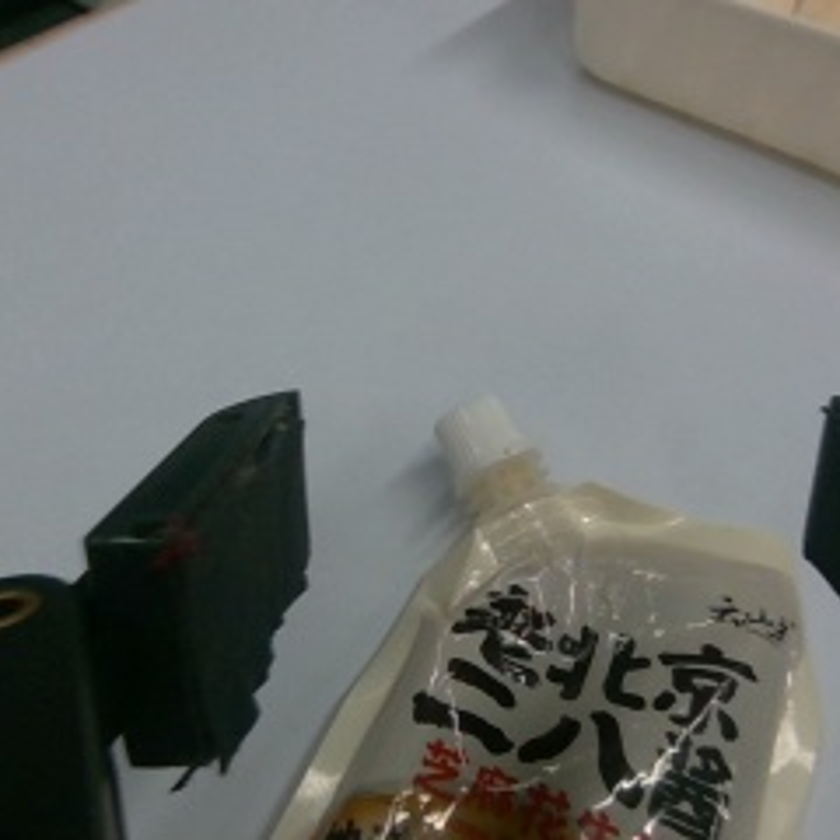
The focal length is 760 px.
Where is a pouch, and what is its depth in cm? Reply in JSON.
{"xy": [603, 684], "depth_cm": 14.7}
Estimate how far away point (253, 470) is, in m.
0.082
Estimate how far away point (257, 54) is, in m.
0.307
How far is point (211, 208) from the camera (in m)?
0.250
